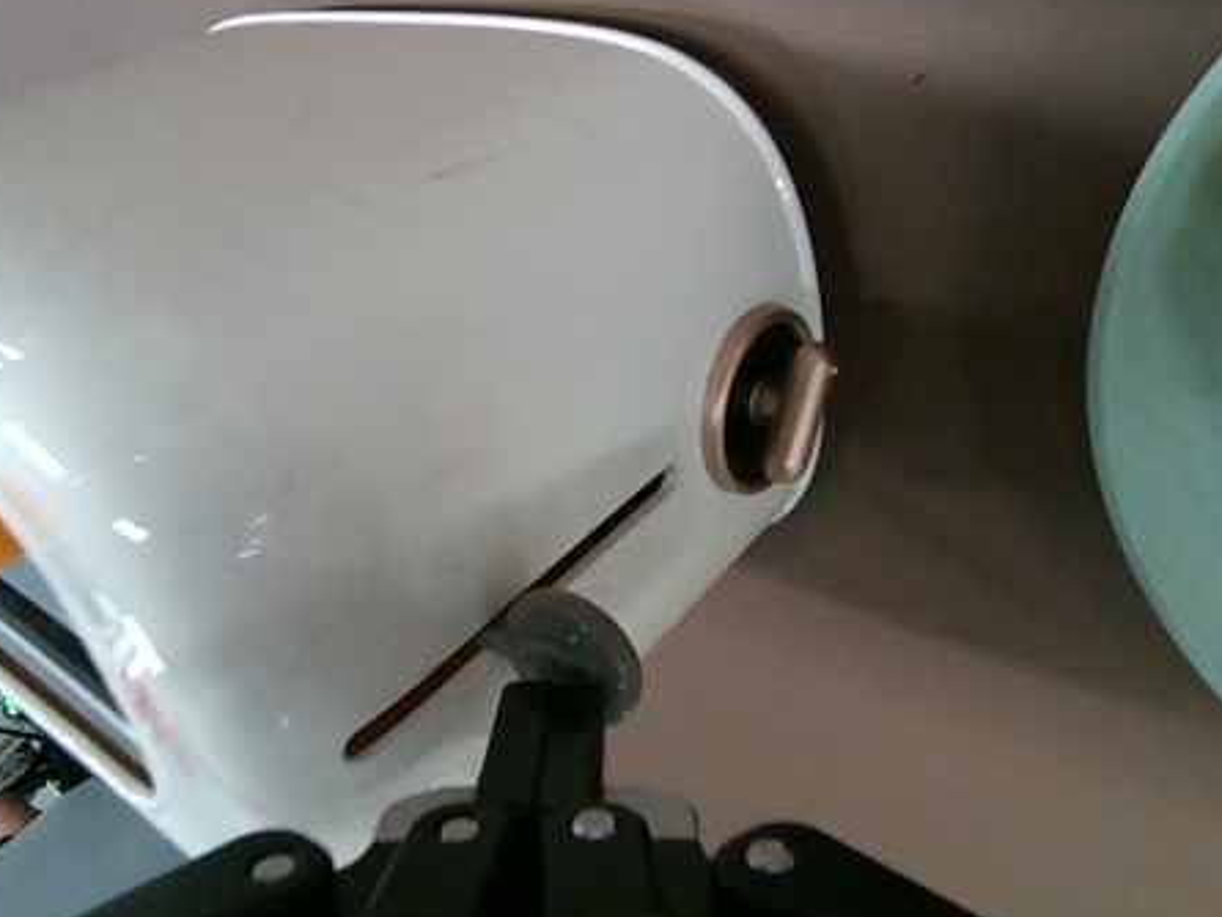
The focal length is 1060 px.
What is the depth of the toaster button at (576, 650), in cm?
16.7
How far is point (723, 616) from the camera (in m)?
0.333
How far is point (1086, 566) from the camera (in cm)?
24.1
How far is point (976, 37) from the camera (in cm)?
19.9
